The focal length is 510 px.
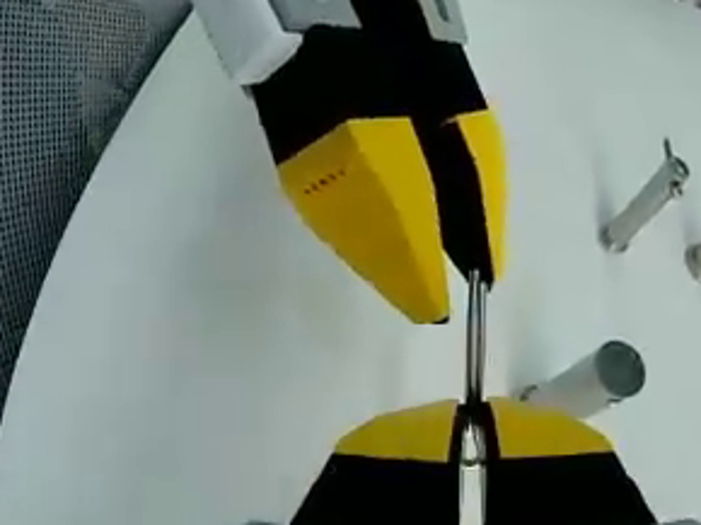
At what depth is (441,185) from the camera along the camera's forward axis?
0.128 metres

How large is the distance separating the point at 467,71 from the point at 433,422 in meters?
0.095

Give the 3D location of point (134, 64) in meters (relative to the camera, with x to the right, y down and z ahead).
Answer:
(-0.133, -0.110, 0.270)

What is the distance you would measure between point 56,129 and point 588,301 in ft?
0.914

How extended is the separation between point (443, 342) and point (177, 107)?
0.573 feet

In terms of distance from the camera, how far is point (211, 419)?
18.0 cm

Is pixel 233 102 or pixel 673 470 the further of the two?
pixel 233 102

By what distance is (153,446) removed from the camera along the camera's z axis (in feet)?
0.562

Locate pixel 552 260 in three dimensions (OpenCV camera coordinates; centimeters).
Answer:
(9.7, 0.1, 23.6)

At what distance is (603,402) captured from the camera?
0.143 metres

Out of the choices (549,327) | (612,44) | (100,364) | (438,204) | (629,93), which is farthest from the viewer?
(612,44)

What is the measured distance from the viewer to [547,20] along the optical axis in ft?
1.143

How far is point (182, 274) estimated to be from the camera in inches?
8.11

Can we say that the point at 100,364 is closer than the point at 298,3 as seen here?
No

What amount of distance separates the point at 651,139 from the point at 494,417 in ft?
0.916

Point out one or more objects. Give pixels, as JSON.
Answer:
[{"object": "cotter pin", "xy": [474, 342]}]

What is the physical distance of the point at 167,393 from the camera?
18.2 cm

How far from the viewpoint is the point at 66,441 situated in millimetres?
165
